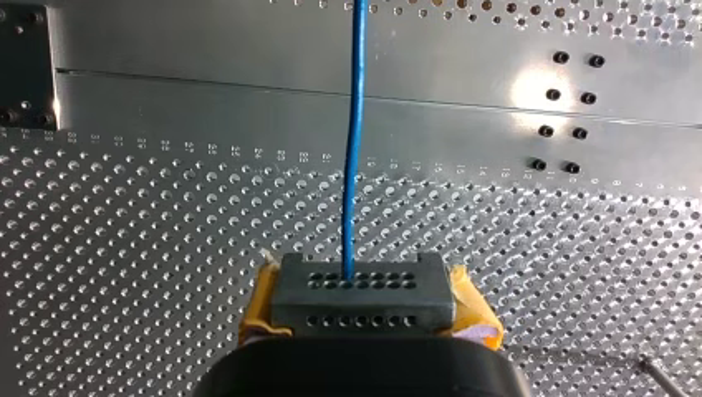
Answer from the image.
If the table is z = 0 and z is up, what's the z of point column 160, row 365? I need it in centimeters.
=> approx. 0.0 cm
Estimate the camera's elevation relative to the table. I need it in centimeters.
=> approx. 43.2 cm
